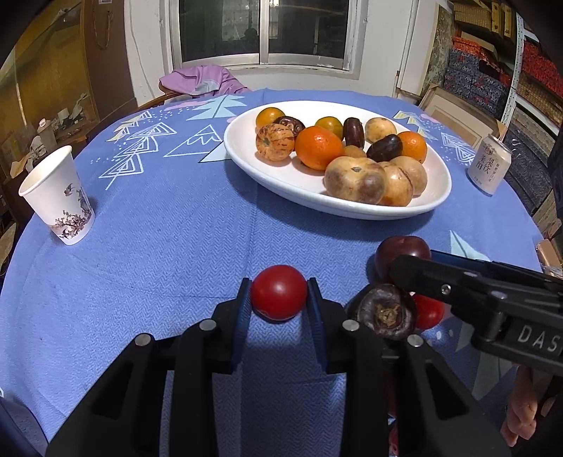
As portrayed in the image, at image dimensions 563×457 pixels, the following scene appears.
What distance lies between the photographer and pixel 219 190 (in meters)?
0.196

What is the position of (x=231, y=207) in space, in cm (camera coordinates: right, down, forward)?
(-4.0, -2.1, 18.1)

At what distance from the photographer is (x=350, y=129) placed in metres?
0.213

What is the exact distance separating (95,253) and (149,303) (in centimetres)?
8.6

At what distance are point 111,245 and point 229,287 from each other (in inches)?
4.72

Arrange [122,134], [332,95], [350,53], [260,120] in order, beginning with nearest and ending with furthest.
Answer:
[260,120] < [122,134] < [332,95] < [350,53]

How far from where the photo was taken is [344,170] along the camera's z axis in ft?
0.443

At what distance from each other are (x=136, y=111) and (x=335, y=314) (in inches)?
41.92

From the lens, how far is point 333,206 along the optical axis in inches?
5.29

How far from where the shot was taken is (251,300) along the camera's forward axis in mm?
112

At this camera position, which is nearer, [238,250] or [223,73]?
[238,250]

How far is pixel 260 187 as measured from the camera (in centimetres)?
19.8

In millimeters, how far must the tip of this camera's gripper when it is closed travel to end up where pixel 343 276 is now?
46

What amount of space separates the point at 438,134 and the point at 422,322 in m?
0.469

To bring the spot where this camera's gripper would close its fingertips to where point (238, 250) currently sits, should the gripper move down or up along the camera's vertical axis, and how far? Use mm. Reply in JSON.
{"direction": "up", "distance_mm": 21}

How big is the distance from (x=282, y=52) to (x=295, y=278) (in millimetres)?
1425

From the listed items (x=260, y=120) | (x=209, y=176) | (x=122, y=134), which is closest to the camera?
(x=209, y=176)

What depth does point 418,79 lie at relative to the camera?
97.1 centimetres

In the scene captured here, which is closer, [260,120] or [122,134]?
[260,120]

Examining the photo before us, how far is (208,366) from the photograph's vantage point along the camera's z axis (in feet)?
0.201

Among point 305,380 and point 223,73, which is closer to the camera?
point 305,380

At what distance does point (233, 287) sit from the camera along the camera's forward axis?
5.28 inches

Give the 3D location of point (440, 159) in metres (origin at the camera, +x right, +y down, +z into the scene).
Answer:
(0.196, -0.087, 0.197)

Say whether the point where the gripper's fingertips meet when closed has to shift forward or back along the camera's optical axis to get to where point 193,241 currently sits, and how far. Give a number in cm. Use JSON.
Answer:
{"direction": "forward", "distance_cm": 2.6}

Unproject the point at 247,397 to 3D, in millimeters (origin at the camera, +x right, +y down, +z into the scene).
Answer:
(-17, 89, 91)

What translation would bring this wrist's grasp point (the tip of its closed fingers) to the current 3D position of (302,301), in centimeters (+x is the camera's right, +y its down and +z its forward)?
(1.3, 0.3, -2.0)

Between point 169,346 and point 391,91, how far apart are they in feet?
5.407
